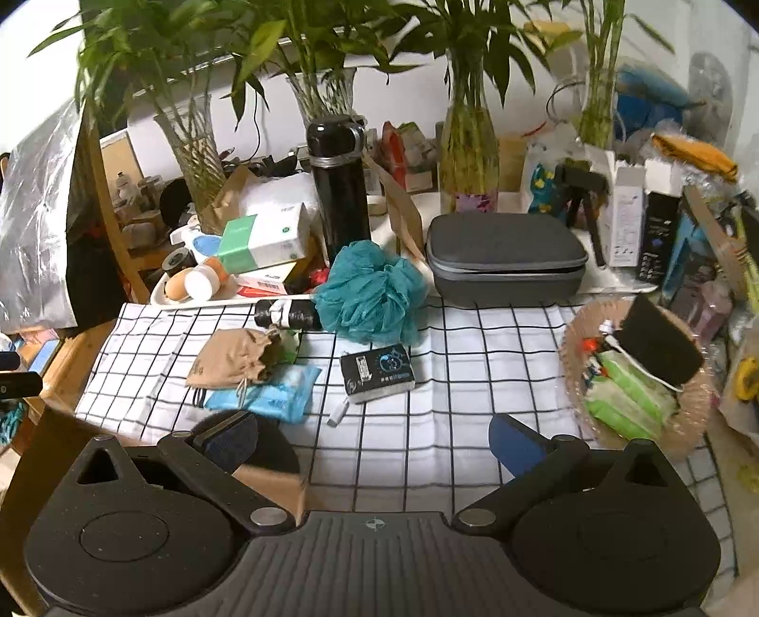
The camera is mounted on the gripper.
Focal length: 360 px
Is the black tissue pack at <378, 373> narrower than a width of 0.18 metres?

yes

Horizontal direction for moving the cardboard box at <275, 483> to the grey zip case at <505, 258>? (left/right)

right

Measured against the brown drawstring pouch, does the black tissue pack at <378, 373> sit left or right in the frame?

right

